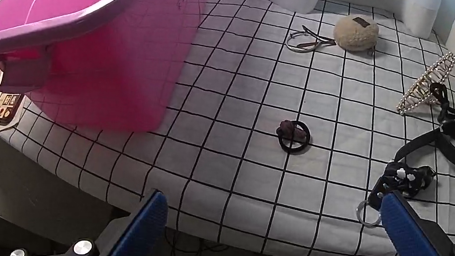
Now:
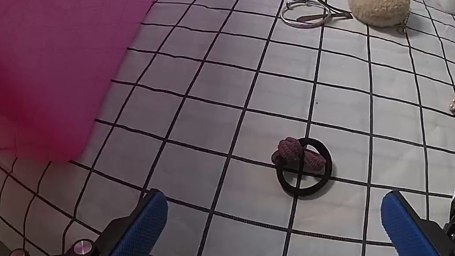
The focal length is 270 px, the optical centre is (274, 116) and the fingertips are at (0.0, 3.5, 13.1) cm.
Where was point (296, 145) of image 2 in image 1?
[290, 124]
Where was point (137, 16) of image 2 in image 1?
[188, 38]
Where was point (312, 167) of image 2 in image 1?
[298, 137]
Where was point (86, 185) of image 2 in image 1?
[163, 146]
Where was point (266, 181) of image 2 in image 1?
[273, 144]
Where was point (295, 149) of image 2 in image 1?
[289, 127]
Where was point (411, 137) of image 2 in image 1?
[363, 125]
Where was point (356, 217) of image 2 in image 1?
[323, 167]
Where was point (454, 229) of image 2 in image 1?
[385, 180]
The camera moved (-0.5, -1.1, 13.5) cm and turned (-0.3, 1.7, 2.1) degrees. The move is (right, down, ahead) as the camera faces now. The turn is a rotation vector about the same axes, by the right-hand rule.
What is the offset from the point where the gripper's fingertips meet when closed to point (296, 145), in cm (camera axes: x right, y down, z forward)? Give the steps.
In image 1: (290, 124)
Lens distortion: small
Corrected for the turn = (290, 124) rotated by (0.3, -1.7, -2.1) degrees = (282, 122)
Shift in y = 122 - 145 = -23 px
Pixels from centre = 122 - 116 = 6 px
Depth = (focal length × move down - pixels from centre × move ahead) / shift = (270 × (-1.1) - 6 × 13.5) / (-23) = (-297 - 81) / (-23) = -378 / (-23) = 16.4 cm
Right of the camera = (x - centre x) × depth / focal length = (296 - 274) × 16.4 / 270 = 1.3 cm
Down from the camera = (y - centre y) × depth / focal length = (145 - 116) × 16.4 / 270 = 1.8 cm
From the fingertips = (right, down, depth) - fingertips = (1.3, 1.8, 16.4) - (0.0, 3.5, 13.1) = (1.3, -1.7, 3.3) cm
Would the fingertips close on that exact spot? no
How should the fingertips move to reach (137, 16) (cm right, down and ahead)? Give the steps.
In image 1: (188, 38)
Lens distortion: too large to triangulate
Depth ≈ 22.5 cm
Right of the camera ≈ -13.3 cm
Down from the camera ≈ -9.8 cm
From the fingertips = (right, down, depth) - fingertips = (-13.3, -9.8, 22.5) - (0.0, 3.5, 13.1) = (-13.3, -13.3, 9.4) cm
Would the fingertips close on that exact spot? no
